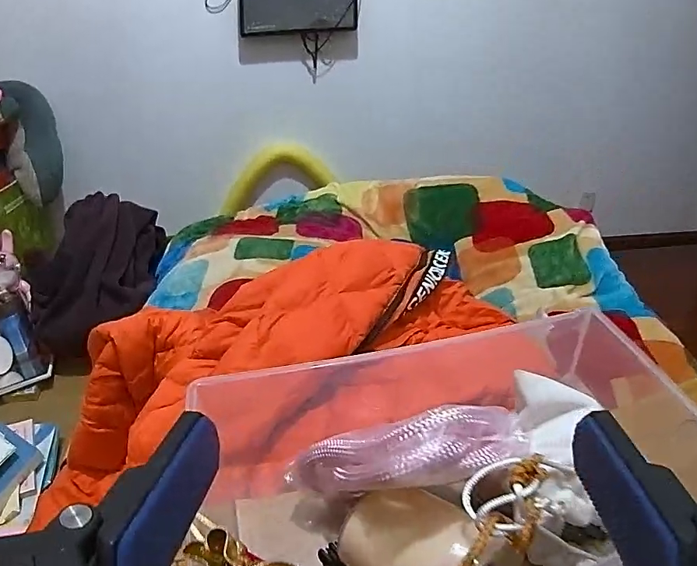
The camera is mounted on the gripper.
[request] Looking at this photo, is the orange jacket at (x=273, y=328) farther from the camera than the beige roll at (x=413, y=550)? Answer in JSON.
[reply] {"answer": true}
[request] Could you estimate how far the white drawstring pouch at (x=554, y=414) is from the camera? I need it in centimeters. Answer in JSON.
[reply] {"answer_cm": 20.5}
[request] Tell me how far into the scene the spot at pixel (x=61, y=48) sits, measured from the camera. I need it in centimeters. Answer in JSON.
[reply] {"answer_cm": 138.5}
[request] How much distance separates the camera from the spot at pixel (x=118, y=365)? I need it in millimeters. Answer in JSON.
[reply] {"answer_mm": 410}
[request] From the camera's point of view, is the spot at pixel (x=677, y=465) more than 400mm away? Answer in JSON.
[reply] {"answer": false}
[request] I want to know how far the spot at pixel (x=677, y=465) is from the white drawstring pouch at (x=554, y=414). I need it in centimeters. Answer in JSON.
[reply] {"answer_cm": 9.7}
